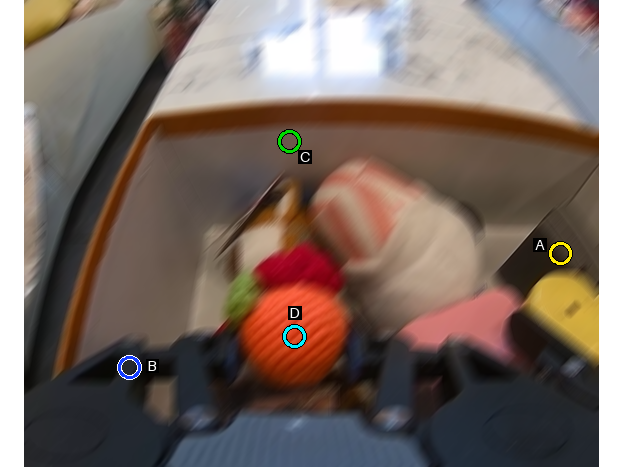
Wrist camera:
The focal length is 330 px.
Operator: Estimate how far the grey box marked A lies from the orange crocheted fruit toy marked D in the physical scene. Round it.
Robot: roughly 0.15 m
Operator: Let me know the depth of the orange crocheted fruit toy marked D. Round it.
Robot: roughly 0.10 m
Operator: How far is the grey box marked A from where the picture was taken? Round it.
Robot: roughly 0.14 m
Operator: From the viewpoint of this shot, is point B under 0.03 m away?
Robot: no
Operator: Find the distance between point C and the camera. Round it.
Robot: roughly 0.16 m
